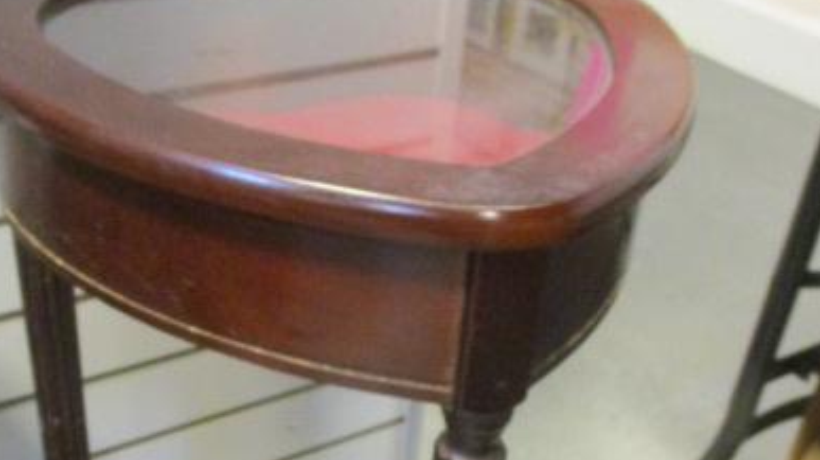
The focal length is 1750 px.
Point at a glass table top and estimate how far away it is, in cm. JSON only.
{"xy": [354, 58], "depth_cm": 107.7}
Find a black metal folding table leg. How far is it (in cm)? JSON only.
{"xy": [736, 408], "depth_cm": 153.5}
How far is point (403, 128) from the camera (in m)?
1.02
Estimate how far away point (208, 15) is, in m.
1.09
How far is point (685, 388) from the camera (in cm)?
198.6
